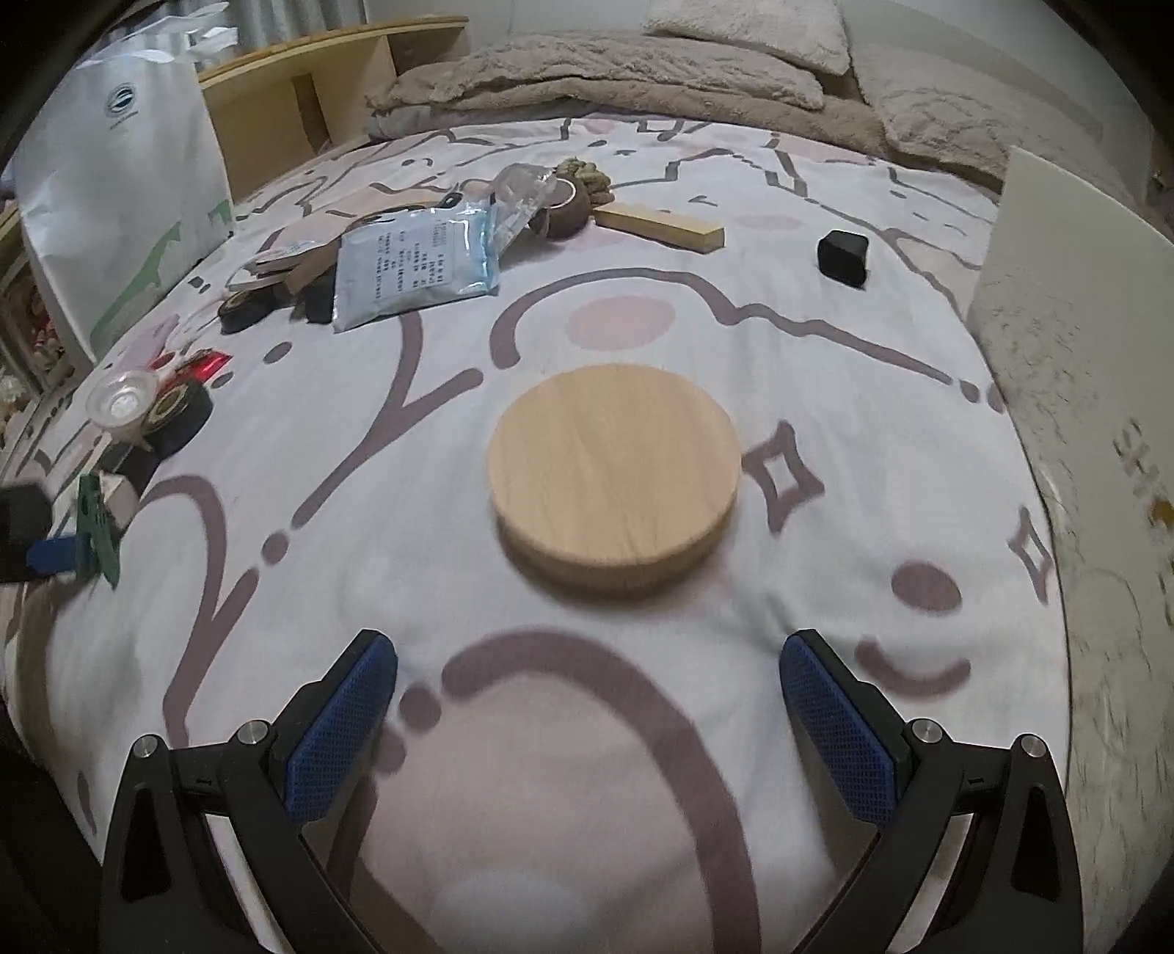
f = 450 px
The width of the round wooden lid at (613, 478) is 6.5cm.
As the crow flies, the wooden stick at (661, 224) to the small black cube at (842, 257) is 10.1cm.
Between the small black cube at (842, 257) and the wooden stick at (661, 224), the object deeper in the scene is the wooden stick.
